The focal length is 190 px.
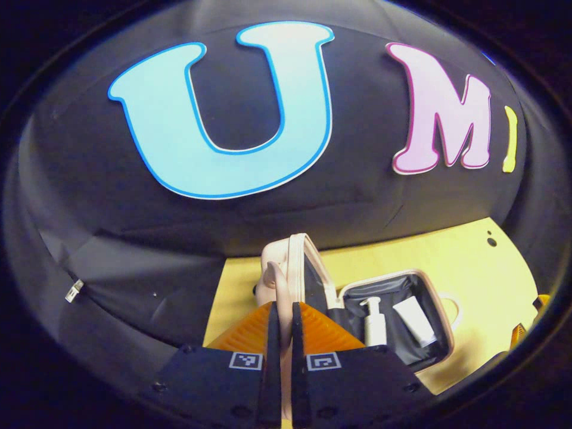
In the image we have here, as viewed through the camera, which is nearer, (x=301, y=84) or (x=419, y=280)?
(x=301, y=84)

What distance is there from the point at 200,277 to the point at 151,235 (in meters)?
0.26

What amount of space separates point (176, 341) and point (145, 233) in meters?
0.43

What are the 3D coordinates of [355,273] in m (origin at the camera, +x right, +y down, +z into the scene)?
(0.200, 0.193, 0.498)

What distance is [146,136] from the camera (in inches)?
8.13

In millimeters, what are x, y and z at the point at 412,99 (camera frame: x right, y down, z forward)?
(213, -222, 212)

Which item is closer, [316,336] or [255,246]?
[316,336]

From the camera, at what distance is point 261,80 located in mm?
193

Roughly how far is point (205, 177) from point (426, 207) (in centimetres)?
51.0

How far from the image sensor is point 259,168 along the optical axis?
283mm

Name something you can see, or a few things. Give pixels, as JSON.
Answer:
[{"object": "white tube", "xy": [414, 321]}, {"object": "lid", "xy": [299, 268]}]

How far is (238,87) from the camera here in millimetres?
199

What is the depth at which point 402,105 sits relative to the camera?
8.75 inches

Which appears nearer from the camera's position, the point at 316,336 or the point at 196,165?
the point at 316,336

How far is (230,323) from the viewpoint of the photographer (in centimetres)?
40.9

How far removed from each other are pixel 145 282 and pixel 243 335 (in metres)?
0.56

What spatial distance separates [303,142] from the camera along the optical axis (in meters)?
0.26

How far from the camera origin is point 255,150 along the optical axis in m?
0.26
